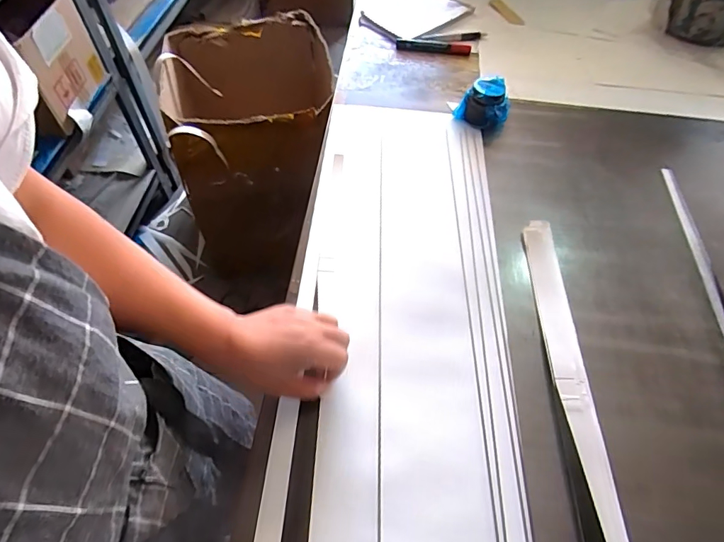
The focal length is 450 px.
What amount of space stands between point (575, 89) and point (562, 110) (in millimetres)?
58

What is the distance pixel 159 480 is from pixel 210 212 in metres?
0.985

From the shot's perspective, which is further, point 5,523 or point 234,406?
point 234,406

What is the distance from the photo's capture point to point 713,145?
0.696 metres

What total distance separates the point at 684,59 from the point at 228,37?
119.7 centimetres

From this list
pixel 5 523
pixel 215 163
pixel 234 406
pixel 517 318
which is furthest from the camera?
pixel 215 163

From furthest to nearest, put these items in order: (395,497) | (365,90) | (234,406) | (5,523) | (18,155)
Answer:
(365,90), (234,406), (395,497), (18,155), (5,523)

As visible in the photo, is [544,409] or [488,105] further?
[488,105]

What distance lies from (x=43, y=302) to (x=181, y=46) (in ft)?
4.414

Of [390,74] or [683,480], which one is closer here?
[683,480]

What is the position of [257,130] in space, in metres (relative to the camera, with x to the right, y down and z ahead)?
(-0.249, -0.335, 1.061)

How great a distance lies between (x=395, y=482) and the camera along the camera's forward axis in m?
0.416

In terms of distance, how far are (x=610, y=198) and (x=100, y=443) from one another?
0.648 meters

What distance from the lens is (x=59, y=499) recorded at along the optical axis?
195mm

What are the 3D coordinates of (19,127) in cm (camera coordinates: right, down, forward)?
(-17.6, -7.4, 22.9)

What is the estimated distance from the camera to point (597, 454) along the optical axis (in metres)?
0.418

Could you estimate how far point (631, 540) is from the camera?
390mm

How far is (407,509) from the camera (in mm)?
403

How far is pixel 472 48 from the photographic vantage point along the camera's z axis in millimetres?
809

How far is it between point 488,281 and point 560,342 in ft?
0.340

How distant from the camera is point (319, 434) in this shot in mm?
432

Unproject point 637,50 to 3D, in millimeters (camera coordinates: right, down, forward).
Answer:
(515, -413, 834)

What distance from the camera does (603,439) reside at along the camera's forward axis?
16.79 inches
